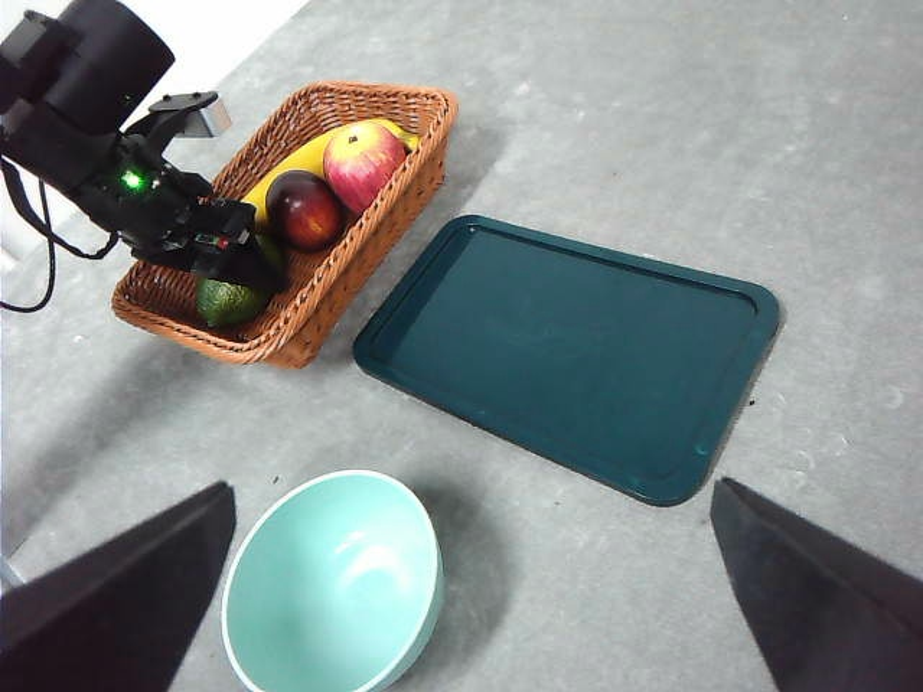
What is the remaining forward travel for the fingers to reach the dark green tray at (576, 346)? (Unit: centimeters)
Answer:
about 30 centimeters
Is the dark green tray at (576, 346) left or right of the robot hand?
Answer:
right
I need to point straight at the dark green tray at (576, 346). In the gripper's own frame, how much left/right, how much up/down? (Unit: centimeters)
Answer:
7 centimeters to the right; 9 centimeters down
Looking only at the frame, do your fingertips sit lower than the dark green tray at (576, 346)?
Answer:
yes
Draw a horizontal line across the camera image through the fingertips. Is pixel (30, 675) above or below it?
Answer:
below
